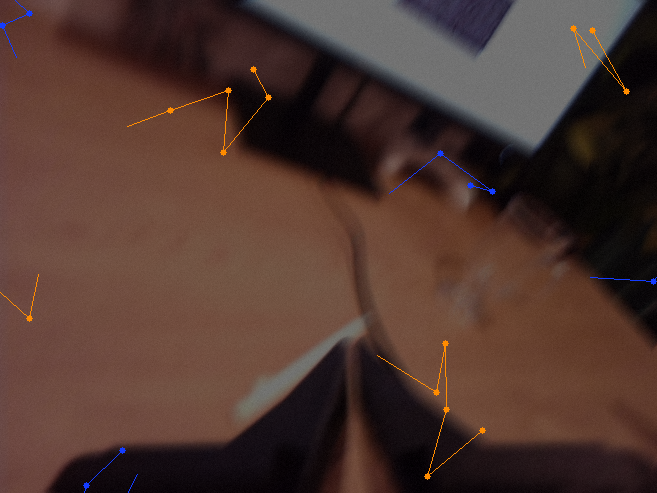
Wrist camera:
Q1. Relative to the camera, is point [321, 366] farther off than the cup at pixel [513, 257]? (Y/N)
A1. N

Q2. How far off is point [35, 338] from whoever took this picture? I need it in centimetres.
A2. 22.1 centimeters

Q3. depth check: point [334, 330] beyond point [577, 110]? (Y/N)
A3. N

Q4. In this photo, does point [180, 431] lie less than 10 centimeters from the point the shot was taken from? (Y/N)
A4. N

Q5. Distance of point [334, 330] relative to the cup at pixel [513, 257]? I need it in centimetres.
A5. 20.2 centimeters

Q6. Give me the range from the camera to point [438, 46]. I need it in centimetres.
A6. 48.8 centimeters

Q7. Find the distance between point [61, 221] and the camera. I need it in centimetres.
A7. 28.0 centimeters

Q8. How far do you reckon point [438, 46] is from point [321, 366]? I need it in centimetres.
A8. 46.3 centimeters

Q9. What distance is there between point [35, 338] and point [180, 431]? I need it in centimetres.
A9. 8.2 centimeters

